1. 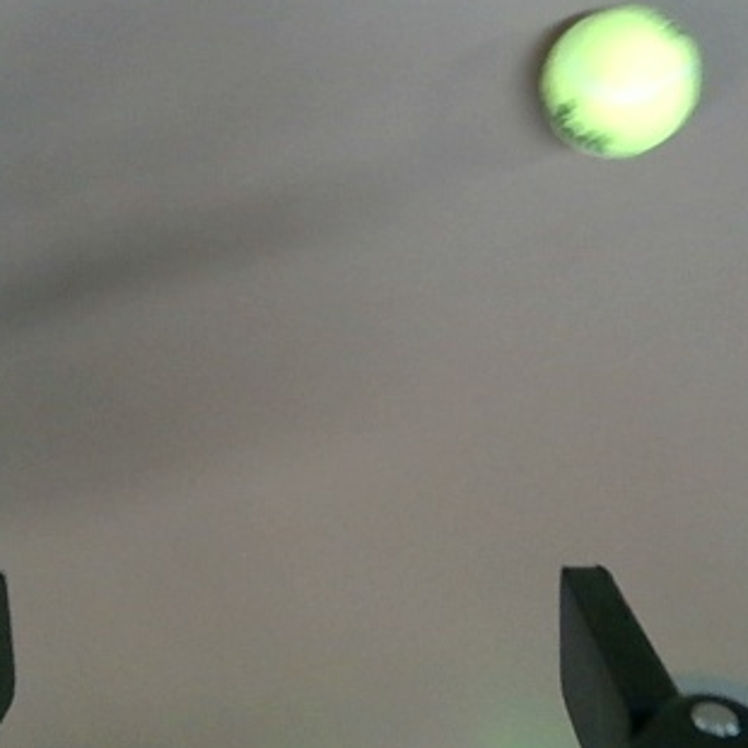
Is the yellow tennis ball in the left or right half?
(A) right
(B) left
A
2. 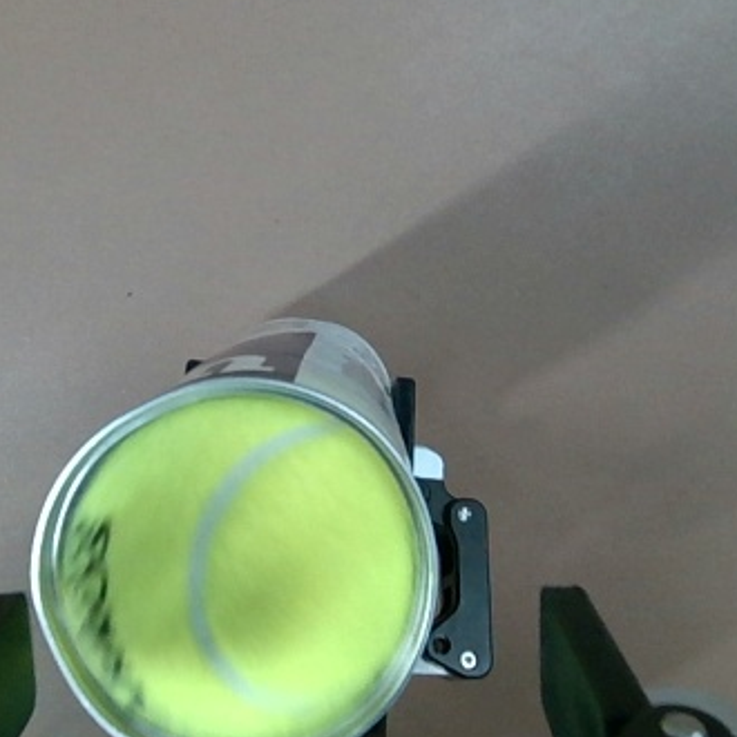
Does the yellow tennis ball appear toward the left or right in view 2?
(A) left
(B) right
A
